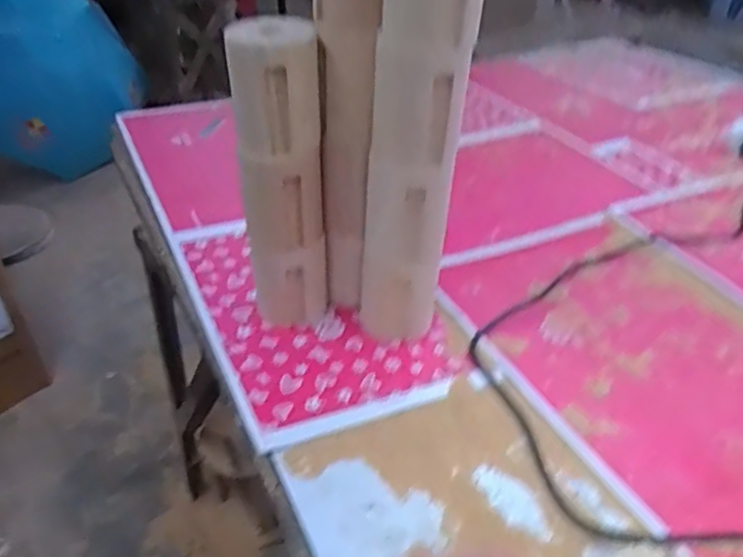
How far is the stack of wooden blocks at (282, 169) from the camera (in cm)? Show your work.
Endpoints: (267, 16), (298, 325)
Physical size ≈ 31.7 cm
Size in the image = √((298 − 267)² + (325 − 16)²) = 311 px
Focal length ≈ 640 px
Depth = focal length × physical size / size in the image = 640 × 31.7 / 311 = 65.2 cm
